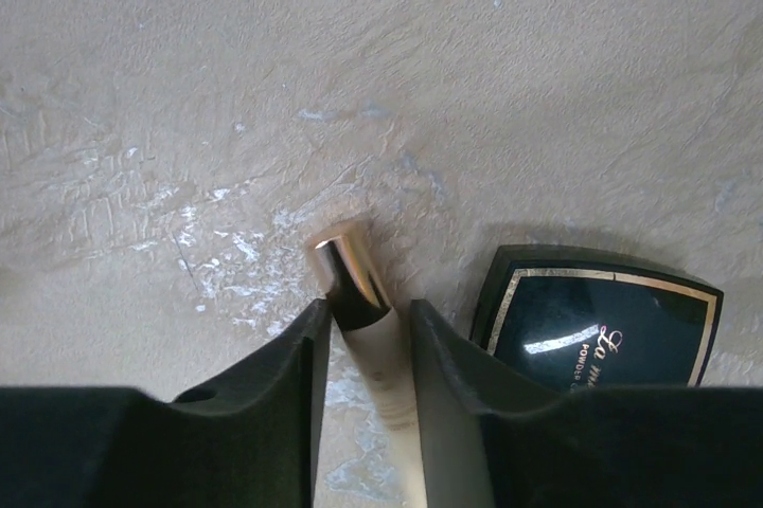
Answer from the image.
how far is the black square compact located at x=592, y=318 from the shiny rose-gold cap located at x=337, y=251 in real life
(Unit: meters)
0.076 m
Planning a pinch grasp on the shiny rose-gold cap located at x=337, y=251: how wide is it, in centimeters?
1.8 cm
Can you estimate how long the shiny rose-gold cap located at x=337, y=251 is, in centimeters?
3.3 cm
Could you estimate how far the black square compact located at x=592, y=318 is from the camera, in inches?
5.1 in
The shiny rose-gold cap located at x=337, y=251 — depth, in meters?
0.139 m
